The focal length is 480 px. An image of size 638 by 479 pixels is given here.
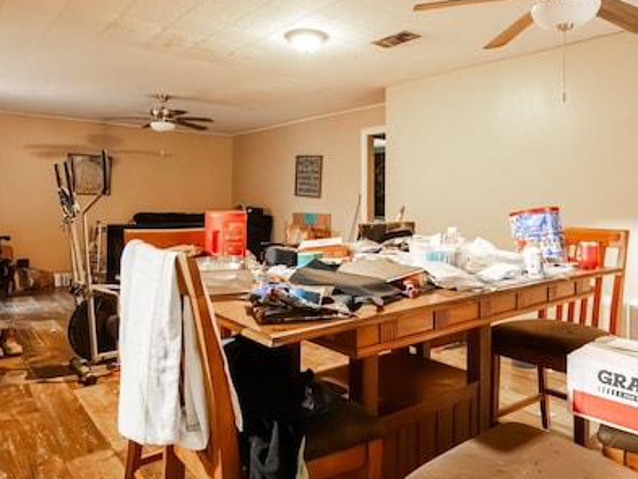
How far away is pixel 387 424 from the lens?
5.36ft

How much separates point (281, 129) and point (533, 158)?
14.1 feet

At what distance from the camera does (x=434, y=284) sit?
163cm

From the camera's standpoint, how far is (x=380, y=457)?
4.71 feet

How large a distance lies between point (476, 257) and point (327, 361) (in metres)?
1.89

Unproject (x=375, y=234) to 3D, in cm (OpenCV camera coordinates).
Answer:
(36, -4, 305)

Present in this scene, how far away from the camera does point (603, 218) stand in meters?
3.33

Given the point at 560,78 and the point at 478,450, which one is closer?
the point at 478,450

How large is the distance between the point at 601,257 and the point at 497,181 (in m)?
1.74

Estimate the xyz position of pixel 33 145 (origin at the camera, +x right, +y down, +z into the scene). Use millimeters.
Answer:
(-3937, -1319, 6654)

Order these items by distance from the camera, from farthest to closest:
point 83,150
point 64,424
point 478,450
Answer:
point 83,150 → point 64,424 → point 478,450

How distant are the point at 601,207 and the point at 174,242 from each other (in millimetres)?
2871

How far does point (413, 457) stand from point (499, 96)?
3.08m

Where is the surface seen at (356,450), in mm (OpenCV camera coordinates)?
(104, 573, 1375)

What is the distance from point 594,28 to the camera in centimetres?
303

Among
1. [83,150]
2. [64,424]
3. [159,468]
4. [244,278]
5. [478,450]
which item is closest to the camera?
[478,450]

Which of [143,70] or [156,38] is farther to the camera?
[143,70]

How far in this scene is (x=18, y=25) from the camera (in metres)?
3.12

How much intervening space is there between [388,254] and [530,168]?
7.25 feet

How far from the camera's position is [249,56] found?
12.3 ft

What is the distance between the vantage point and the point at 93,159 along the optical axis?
710cm

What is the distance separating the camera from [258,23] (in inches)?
119

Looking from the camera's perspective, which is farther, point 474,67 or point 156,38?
point 474,67
